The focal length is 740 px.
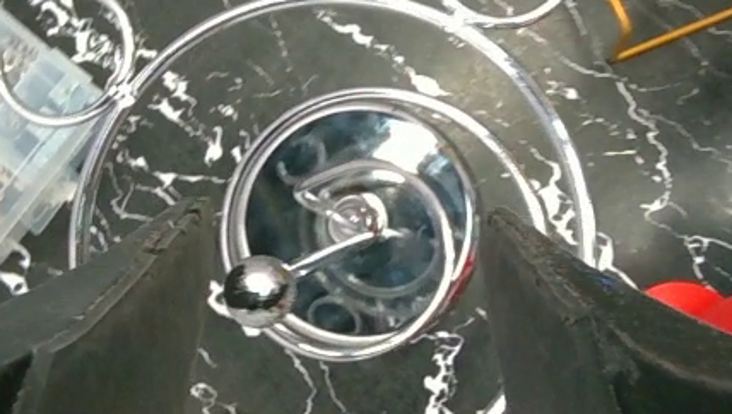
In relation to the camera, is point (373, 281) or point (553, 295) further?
point (373, 281)

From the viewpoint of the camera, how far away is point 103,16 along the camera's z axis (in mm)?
464

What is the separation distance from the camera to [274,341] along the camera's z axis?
17.68 inches

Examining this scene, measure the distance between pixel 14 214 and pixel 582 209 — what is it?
1.085 ft

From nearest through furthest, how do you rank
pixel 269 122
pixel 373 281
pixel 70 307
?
pixel 70 307 < pixel 373 281 < pixel 269 122

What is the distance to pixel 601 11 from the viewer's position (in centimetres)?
43.8

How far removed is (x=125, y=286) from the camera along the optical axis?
99 millimetres

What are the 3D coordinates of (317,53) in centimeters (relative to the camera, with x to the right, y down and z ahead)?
(-3.0, -9.5, 45.2)

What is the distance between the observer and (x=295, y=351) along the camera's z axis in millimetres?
447

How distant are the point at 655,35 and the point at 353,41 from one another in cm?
18.2

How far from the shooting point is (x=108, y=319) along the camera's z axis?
91 millimetres

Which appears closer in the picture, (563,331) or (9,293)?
(563,331)

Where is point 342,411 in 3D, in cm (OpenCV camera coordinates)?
(-1.4, 11.8, 44.5)

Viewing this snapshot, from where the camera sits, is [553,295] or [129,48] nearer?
[553,295]

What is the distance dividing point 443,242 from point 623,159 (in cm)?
11.8

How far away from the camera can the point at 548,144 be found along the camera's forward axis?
0.439 meters

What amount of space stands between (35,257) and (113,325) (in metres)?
0.412

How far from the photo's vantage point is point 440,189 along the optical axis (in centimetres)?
41.8

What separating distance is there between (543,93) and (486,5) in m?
0.064

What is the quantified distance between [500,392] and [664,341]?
36.8cm

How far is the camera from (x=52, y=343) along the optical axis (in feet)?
0.263

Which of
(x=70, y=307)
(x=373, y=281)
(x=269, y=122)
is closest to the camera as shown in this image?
(x=70, y=307)

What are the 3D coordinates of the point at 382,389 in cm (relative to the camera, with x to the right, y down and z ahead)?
(0.9, 10.5, 44.4)
